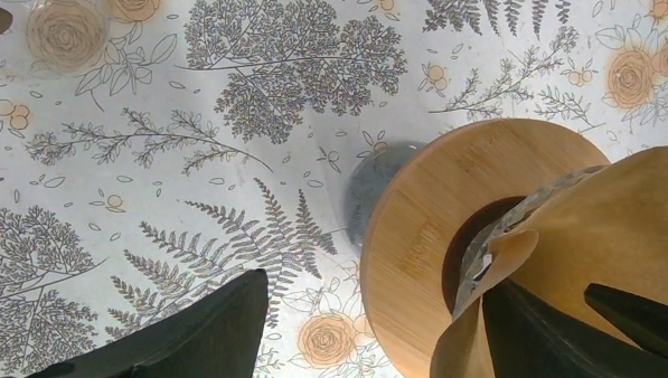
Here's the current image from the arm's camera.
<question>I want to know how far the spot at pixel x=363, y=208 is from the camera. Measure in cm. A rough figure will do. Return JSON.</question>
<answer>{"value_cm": 32}</answer>
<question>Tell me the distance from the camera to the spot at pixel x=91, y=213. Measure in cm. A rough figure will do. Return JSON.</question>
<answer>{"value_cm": 29}</answer>
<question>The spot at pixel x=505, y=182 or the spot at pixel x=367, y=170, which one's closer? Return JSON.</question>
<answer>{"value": "spot at pixel x=505, y=182"}</answer>
